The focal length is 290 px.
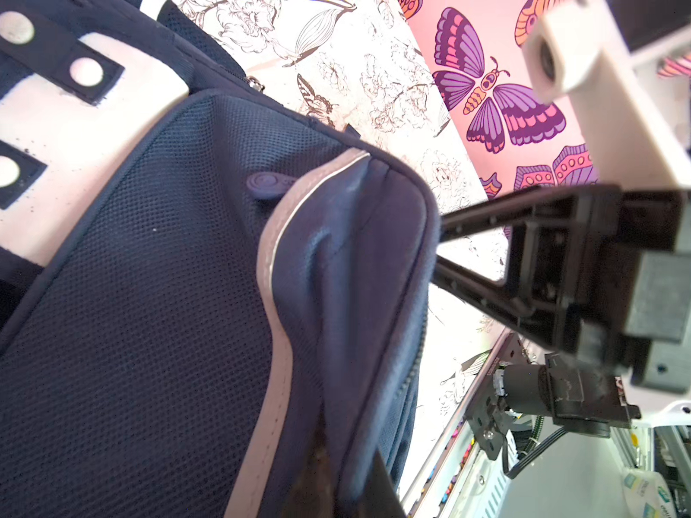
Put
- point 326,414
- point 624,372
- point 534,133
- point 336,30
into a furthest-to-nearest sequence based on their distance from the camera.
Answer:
point 534,133, point 336,30, point 624,372, point 326,414

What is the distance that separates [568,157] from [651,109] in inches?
20.78

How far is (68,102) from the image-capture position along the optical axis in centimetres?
14.0

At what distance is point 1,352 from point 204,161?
0.101 meters

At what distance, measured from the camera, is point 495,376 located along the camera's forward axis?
0.428 meters

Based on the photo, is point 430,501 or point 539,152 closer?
point 430,501

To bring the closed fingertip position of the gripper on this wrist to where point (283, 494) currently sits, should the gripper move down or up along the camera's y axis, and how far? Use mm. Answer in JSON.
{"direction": "down", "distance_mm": 26}

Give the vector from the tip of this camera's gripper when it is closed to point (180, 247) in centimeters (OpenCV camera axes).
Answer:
(-7.4, -5.4, 3.4)

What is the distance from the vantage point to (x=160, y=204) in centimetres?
13.2

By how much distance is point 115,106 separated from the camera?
14.2 cm

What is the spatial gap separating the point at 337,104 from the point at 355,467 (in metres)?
0.392

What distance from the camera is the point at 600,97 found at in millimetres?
118

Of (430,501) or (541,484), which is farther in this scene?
(541,484)

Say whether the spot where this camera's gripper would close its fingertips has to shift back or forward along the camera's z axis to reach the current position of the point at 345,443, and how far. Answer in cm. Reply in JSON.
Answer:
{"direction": "back", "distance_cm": 2.7}

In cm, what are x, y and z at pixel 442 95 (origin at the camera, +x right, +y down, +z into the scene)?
(21.3, -33.7, 62.9)

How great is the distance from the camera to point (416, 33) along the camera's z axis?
2.035ft

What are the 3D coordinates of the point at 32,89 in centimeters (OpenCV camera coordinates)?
(-15.0, -7.6, 13.7)

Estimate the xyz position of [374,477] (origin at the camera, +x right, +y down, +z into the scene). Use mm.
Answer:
(6, 44, 64)

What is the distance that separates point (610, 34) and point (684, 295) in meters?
0.092

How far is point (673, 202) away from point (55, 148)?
244 mm

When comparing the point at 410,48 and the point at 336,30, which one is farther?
the point at 410,48

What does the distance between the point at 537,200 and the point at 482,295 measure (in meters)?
0.045

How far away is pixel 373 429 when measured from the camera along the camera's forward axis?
0.070 m

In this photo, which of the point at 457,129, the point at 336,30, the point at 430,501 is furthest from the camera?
the point at 457,129

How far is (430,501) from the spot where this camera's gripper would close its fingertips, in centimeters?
31.3

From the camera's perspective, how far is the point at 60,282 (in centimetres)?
11.3

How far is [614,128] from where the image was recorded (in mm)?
118
